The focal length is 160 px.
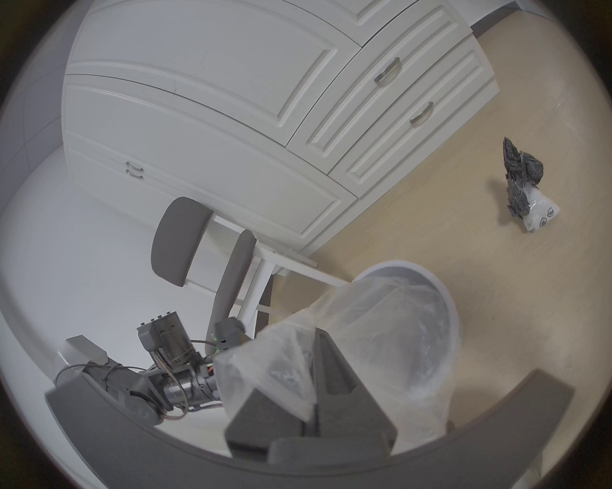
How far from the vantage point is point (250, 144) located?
1.646 ft

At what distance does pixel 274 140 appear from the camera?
0.495 meters

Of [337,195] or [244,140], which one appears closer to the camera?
[244,140]

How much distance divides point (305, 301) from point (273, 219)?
1.512ft

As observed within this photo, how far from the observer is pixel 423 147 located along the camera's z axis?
0.484 m

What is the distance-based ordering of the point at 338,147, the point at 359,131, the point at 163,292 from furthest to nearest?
the point at 163,292
the point at 338,147
the point at 359,131

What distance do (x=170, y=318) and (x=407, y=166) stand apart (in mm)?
795

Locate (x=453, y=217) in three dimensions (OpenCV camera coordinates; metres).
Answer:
(0.426, -0.079, 0.378)

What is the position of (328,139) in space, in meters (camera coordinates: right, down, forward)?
(0.073, -0.351, 0.490)

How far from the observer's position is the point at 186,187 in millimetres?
612

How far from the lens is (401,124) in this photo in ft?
1.412

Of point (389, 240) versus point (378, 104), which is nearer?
point (378, 104)

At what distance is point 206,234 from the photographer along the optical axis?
2.781 feet

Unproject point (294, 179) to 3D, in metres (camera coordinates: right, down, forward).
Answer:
(-0.045, -0.254, 0.614)

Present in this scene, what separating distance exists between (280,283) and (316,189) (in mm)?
818

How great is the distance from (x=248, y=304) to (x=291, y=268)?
0.505 ft

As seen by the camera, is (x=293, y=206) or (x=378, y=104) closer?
(x=378, y=104)

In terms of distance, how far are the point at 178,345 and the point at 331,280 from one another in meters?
0.431

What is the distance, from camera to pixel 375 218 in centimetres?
66.1

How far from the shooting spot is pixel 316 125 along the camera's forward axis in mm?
454

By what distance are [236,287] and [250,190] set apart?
430 mm

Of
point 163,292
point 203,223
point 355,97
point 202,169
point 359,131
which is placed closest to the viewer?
point 355,97

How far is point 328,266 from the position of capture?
0.818m
